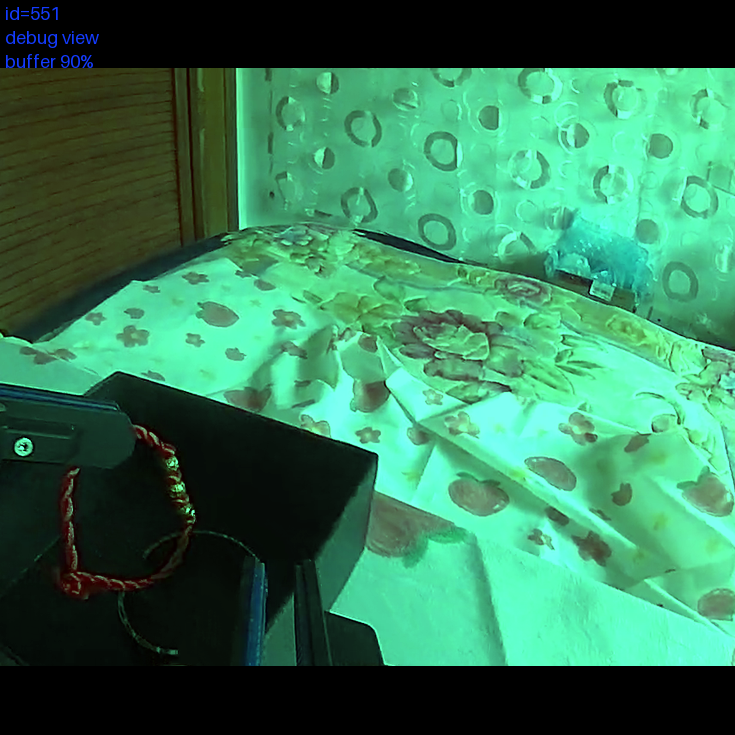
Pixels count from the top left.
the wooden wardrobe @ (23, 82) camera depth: 70.4 centimetres
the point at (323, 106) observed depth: 192.8 centimetres
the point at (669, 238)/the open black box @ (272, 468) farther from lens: the point at (669, 238)
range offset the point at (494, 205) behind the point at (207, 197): 54.5 centimetres
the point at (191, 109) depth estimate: 112.1 centimetres
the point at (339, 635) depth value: 8.7 centimetres
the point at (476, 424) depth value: 74.5 centimetres
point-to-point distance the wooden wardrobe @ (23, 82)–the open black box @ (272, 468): 94.2 centimetres
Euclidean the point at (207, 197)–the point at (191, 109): 26.4 centimetres
